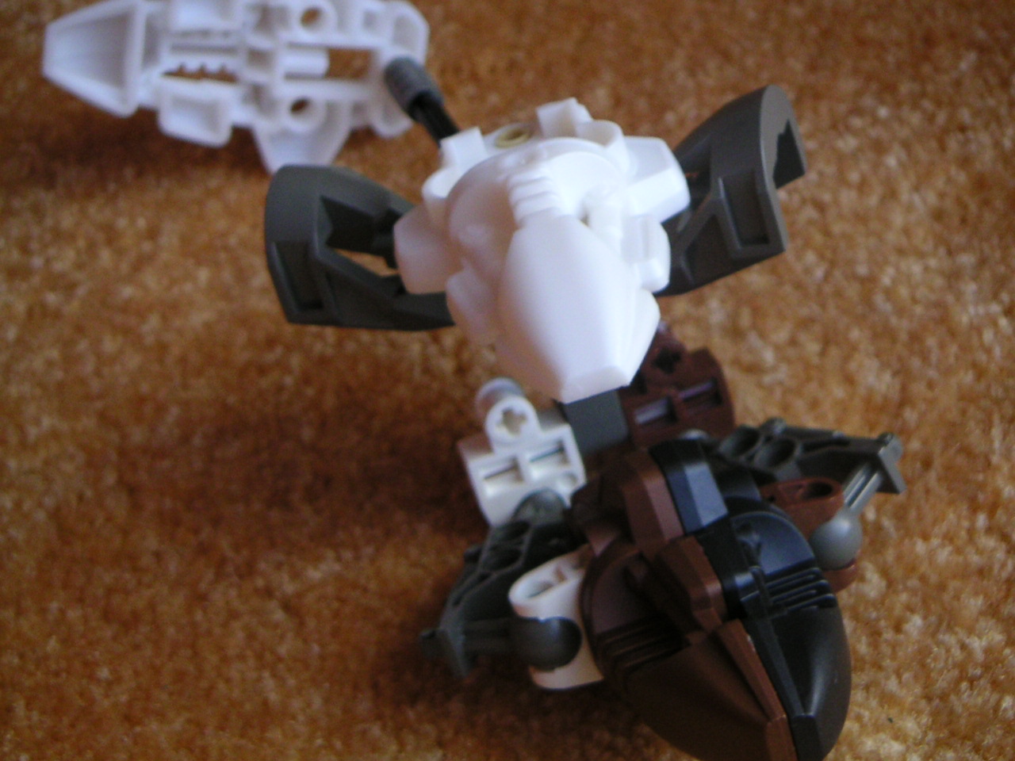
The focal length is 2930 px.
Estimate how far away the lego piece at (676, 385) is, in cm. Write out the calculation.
Opposite edges: (660, 322), (660, 442)
Physical size ≈ 2.1 cm
Size in the image = 442 - 322 = 120 px
Depth = focal length · physical size / size in the image = 2930 · 2.1 / 120 = 51.3 cm
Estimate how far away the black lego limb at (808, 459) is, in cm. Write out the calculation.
Opposite edges: (736, 428), (855, 557)
Physical size ≈ 3.2 cm
Size in the image = √((855 - 736)² + (557 - 428)²) = 176 px
Depth = focal length · physical size / size in the image = 2930 · 3.2 / 176 = 53.3 cm
